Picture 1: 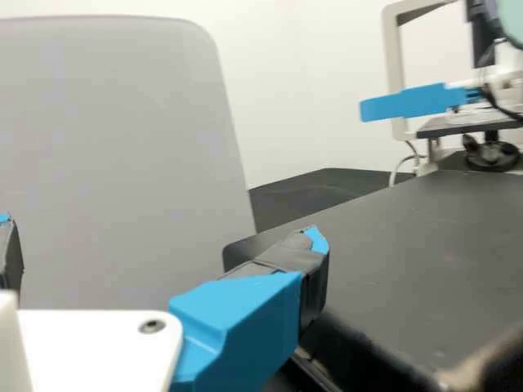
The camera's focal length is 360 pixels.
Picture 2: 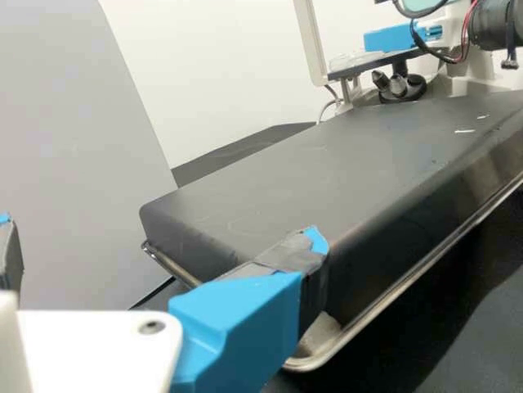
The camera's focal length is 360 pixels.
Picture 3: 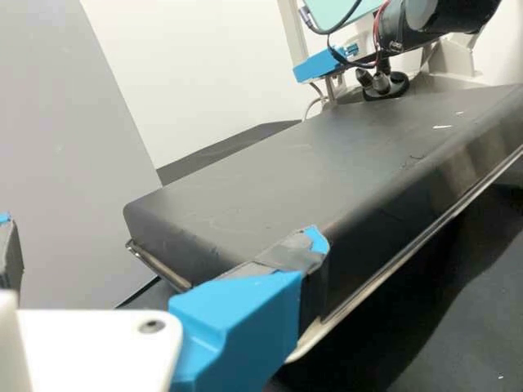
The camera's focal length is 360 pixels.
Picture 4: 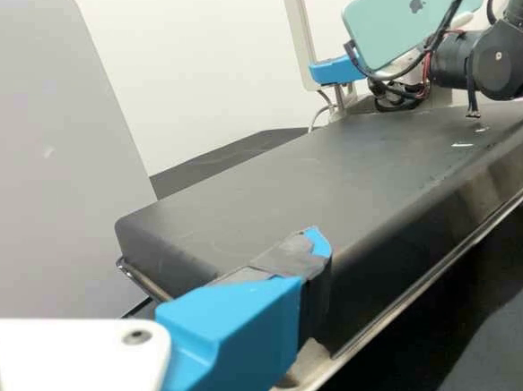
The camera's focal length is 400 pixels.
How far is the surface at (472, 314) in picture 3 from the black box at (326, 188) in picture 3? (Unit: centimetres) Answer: The segment joining the surface at (472, 314) in picture 3 and the black box at (326, 188) in picture 3 has a length of 14.4 cm.
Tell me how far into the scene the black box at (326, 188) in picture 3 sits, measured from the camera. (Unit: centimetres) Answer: In camera coordinates, the black box at (326, 188) in picture 3 has a depth of 27.8 cm.
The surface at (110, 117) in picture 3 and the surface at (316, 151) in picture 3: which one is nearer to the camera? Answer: Out of the surface at (110, 117) in picture 3 and the surface at (316, 151) in picture 3, closest to the camera is the surface at (316, 151) in picture 3.
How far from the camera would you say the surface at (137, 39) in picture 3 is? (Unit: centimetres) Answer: From the lens, the surface at (137, 39) in picture 3 is about 130.5 cm away.
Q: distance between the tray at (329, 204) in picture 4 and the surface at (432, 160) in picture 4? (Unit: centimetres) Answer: The real-world distance between the tray at (329, 204) in picture 4 and the surface at (432, 160) in picture 4 is approximately 9.9 cm.
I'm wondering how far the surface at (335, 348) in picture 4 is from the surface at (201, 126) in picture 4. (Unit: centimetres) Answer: Measured point to point, the surface at (201, 126) in picture 4 and the surface at (335, 348) in picture 4 are 139.5 cm apart.
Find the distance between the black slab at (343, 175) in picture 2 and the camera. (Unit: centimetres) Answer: From the look of it, the black slab at (343, 175) in picture 2 is 31.2 cm from the camera.
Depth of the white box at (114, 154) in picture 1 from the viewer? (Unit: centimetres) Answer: The white box at (114, 154) in picture 1 has a depth from the camera of 37.7 cm.
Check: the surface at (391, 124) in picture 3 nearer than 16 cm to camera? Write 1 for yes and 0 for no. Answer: 0
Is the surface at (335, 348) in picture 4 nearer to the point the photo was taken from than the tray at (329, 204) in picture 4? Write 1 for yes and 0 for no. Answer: 1
